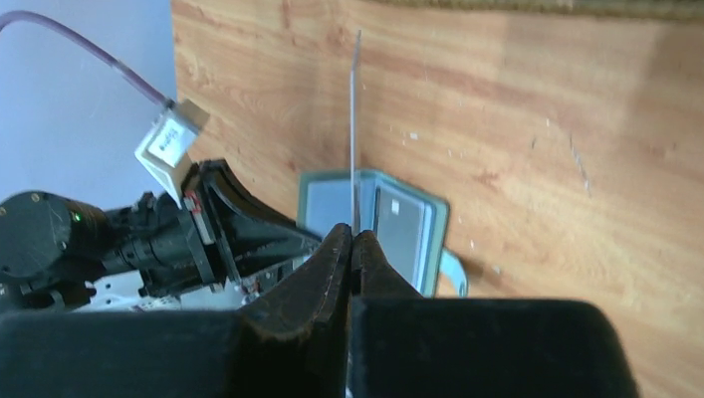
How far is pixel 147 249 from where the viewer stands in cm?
35.4

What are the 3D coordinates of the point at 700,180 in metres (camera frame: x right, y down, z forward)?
(0.184, -0.010, 0.215)

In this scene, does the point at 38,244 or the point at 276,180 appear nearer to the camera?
the point at 38,244

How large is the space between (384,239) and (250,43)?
299 millimetres

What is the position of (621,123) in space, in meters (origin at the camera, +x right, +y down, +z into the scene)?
(0.155, -0.043, 0.236)

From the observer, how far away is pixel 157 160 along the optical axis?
0.313 metres

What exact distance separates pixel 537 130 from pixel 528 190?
42 millimetres

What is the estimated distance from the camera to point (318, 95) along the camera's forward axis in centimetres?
44.1

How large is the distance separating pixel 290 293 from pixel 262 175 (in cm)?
49.5

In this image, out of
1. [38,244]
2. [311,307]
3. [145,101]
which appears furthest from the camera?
[145,101]

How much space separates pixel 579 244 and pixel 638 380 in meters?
0.093

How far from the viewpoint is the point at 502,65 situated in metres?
0.282

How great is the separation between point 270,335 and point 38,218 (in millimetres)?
314

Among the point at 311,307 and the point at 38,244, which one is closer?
the point at 311,307

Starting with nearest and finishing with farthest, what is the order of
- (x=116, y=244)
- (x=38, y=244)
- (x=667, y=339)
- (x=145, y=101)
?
(x=667, y=339), (x=38, y=244), (x=116, y=244), (x=145, y=101)

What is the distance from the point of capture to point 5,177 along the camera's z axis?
67.9cm

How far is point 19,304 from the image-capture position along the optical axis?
33.1 cm

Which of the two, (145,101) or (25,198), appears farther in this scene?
(145,101)

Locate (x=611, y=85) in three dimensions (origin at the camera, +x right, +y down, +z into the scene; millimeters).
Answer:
(149, -65, 235)

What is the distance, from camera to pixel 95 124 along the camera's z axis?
0.724m

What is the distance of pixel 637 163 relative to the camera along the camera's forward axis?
0.771 feet

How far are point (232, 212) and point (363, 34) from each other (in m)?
0.191

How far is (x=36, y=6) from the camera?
606 millimetres
